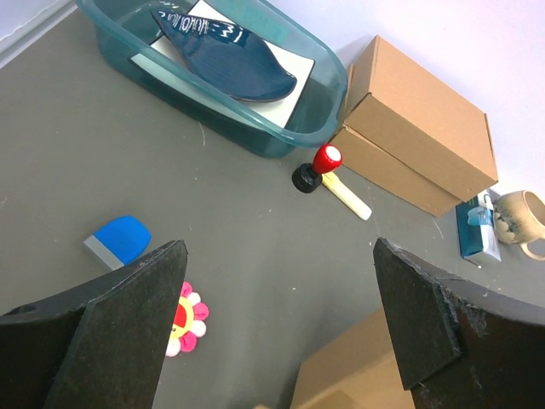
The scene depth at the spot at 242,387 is thirty-three centimetres.
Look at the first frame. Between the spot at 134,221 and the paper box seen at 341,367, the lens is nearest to the paper box seen at 341,367.
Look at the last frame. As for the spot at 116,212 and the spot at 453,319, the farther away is the spot at 116,212.
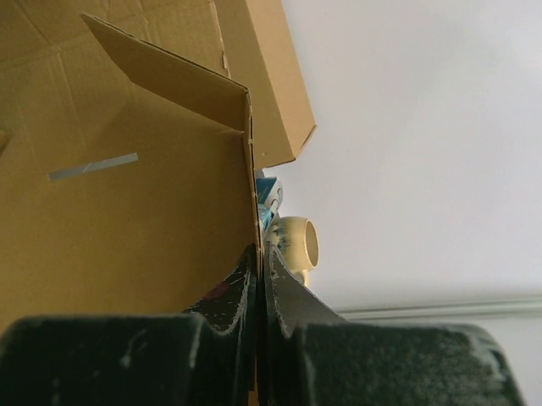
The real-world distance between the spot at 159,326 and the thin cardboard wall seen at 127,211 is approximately fifteen centimetres.
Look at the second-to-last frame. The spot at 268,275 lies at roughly forty centimetres from the camera.
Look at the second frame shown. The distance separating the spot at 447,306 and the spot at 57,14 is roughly eighty-three centimetres.
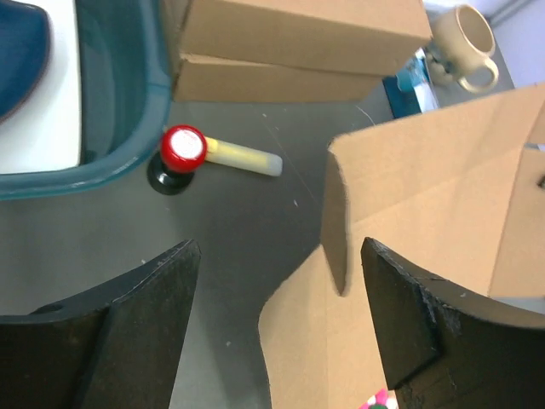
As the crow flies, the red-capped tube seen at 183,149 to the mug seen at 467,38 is forty-nine centimetres.
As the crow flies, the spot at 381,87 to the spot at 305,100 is fifteen centimetres.
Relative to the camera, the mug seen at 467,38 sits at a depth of fifty centimetres.
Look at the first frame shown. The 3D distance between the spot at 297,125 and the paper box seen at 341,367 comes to thirty-four centimetres.
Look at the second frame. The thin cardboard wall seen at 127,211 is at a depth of seventeen centimetres.
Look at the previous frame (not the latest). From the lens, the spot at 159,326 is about three centimetres away.
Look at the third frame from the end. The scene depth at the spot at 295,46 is fifty-five centimetres.
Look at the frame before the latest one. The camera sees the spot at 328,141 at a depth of sixty-three centimetres.
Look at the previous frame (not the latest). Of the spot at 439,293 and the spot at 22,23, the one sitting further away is the spot at 439,293.
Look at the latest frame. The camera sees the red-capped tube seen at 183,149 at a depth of twenty-five centimetres.
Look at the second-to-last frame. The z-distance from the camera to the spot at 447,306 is seventy-four centimetres.
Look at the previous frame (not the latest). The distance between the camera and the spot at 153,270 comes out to seventeen centimetres.
